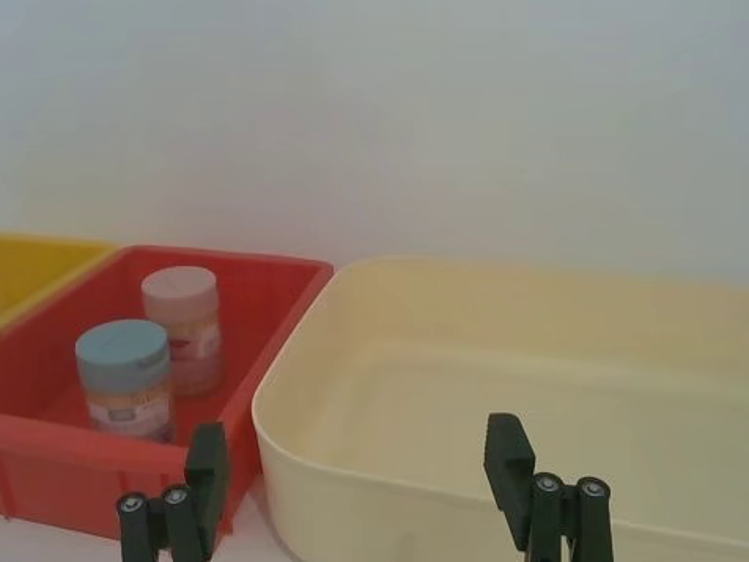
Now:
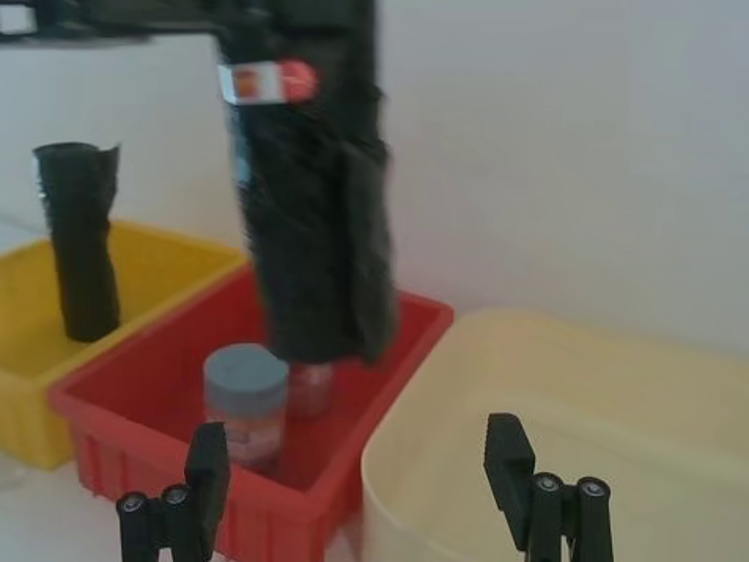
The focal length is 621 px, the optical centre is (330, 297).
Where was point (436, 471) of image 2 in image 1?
[333, 419]
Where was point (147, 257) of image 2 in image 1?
[4, 257]
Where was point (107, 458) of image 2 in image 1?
out of view
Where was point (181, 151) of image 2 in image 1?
[27, 142]
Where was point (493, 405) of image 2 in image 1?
[381, 350]
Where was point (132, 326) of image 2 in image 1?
out of view
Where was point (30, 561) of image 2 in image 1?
out of view
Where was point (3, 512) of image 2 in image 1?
out of view
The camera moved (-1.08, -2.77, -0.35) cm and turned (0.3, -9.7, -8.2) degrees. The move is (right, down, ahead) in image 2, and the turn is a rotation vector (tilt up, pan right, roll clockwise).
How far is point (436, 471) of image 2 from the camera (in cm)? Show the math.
Same point in image 1: (333, 419)
Lens distortion: small
Without the rotation = (333, 419) rotated by (-0.3, 9.7, 8.2) degrees = (421, 431)
Disparity in y = 431 - 471 = -40 px
Pixels from centre = 431 - 297 = 134 px
Depth = (focal length * move down - pixels from centre * move ahead) / disparity = (621 * (-2.77) - 134 * (-0.35)) / (-40) = (-1720.17 - (-46.9)) / (-40) = -1673.27 / (-40) = 41.8 cm
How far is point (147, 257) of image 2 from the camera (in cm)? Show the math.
Same point in image 1: (4, 257)
Lens distortion: small
Without the rotation = (4, 257) rotated by (-0.3, 9.7, 8.2) degrees = (136, 227)
Disparity in y = 227 - 257 = -30 px
Pixels from centre = 227 - 297 = -70 px
Depth = (focal length * move down - pixels from centre * move ahead) / disparity = (621 * (-2.77) - (-70) * (-0.35)) / (-30) = (-1720.17 - 24.5) / (-30) = -1744.67 / (-30) = 58.2 cm
